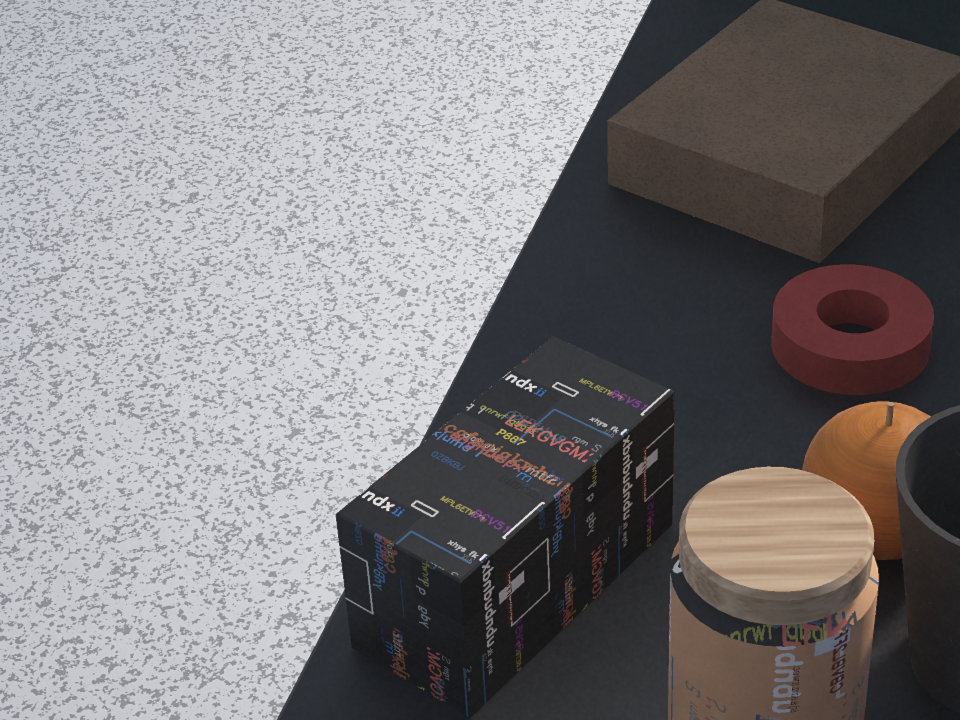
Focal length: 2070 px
Quick one: the spot at [578, 46] nearer the lens than the spot at [753, 516]? True or false?
false
Depth to the spot at [314, 160], please. Round it.
2.3 meters
depth of the spot at [103, 101]
Round it.
2.4 meters
Is the box @ [507, 522] more in the foreground than the spot at [190, 326]? True or false?
true
With the jar @ [771, 600] as zero, what's the depth of the spot at [377, 19]? Round it.
1.9 meters
How far is the spot at [823, 368] from me, looking through this camera? Round it.
0.9 meters
How far is the box @ [507, 522] from the spot at [823, 368]? Round it.
0.2 meters
